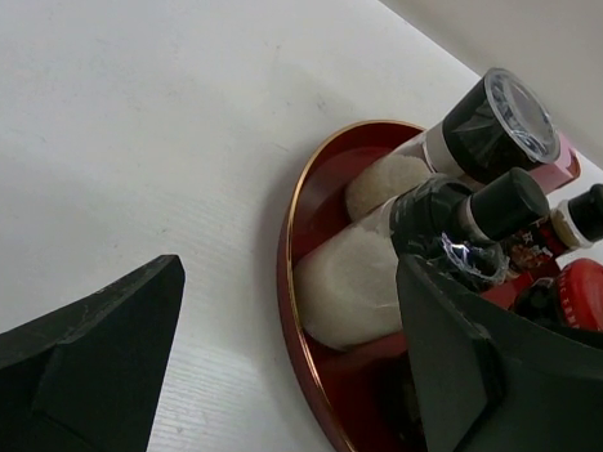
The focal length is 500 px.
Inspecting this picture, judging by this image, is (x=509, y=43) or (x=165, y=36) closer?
(x=165, y=36)

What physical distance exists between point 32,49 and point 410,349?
0.859 feet

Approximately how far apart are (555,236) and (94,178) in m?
0.327

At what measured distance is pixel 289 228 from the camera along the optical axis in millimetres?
290

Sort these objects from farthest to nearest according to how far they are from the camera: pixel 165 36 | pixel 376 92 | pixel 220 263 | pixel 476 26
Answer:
pixel 476 26, pixel 376 92, pixel 165 36, pixel 220 263

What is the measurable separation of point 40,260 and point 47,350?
172 millimetres

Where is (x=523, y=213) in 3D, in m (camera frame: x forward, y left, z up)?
(0.204, -0.091, 0.005)

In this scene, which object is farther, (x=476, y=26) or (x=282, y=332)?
(x=476, y=26)

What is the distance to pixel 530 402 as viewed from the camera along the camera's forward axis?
63mm

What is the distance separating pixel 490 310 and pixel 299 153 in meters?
0.275

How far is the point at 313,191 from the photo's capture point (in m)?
0.342

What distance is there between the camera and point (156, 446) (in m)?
0.225

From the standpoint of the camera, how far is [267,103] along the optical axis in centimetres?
36.4

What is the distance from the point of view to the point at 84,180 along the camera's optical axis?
0.259 meters

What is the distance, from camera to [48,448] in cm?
7.5

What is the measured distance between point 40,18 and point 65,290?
0.165 meters

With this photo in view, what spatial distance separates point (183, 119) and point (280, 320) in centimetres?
13.8

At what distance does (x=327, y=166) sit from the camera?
1.179 feet

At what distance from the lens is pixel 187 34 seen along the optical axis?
1.143ft

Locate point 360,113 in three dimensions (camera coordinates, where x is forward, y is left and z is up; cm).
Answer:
(42.4, -5.0, 9.5)

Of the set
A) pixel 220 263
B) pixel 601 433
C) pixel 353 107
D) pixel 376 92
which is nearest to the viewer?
pixel 601 433

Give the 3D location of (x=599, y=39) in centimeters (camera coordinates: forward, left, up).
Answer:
(57.5, -35.0, 21.9)

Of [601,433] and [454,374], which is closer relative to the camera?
[601,433]
